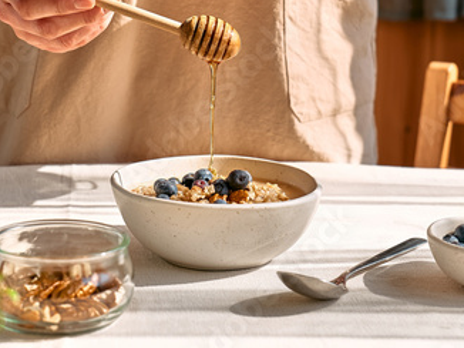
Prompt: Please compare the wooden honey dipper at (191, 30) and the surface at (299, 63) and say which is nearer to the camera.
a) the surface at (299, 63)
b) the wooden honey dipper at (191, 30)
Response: b)

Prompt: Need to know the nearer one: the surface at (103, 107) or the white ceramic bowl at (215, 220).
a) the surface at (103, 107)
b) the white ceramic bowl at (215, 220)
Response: b)

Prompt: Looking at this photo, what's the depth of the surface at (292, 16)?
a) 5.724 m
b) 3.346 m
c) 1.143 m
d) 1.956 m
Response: c)

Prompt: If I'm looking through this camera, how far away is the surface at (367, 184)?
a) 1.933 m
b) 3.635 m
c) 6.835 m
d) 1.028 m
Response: d)

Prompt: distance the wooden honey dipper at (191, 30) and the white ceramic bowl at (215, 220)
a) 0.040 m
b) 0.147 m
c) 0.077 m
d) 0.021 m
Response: b)

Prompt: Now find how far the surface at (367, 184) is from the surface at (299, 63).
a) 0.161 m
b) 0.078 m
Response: a)

